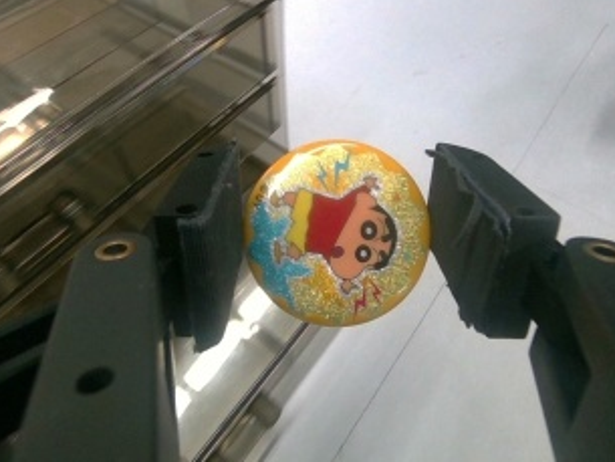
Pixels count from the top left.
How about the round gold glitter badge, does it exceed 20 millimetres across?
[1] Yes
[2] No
1
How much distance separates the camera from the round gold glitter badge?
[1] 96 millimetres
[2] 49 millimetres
1
